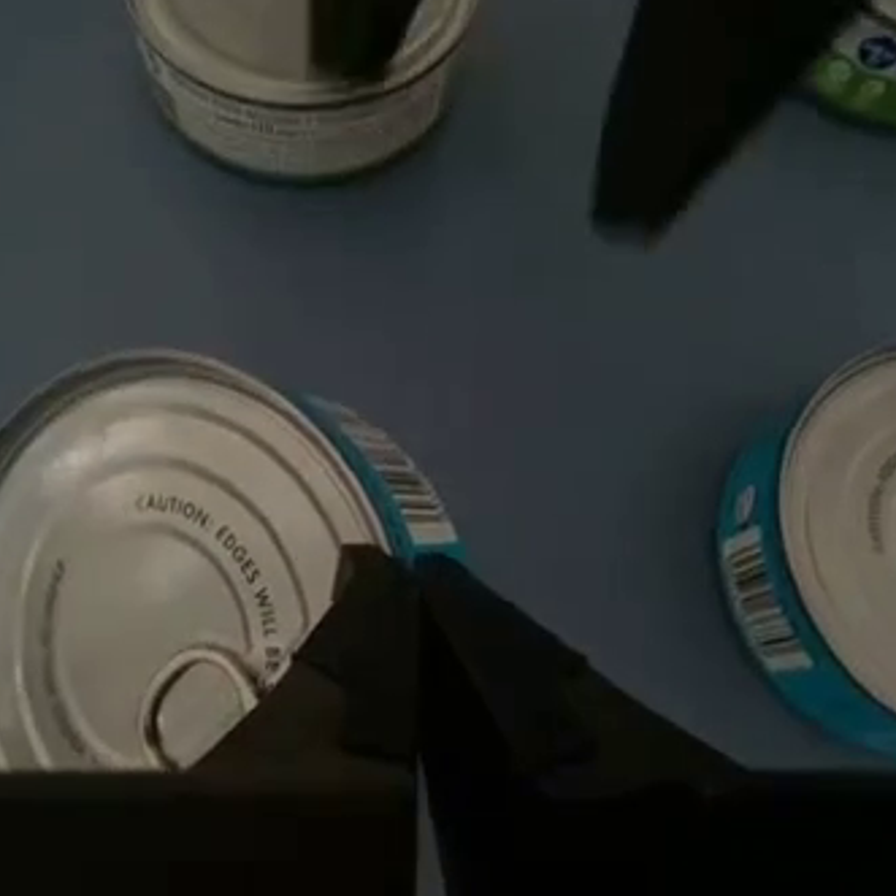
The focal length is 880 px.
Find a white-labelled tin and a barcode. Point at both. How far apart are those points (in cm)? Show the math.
White-labelled tin: at (296, 125), depth ≈ 20.3 cm
Barcode: at (778, 645), depth ≈ 17.4 cm
Difference across the image ≈ 15.0 cm
Depth difference = 20.3 - 17.4 = 2.9 cm
Straight-line distance = √(difference across the image² + depth difference²) = √(15.0² + 2.9²) = 15.3 cm
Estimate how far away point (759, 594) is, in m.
0.174
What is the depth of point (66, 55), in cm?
23.6
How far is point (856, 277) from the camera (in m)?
0.223
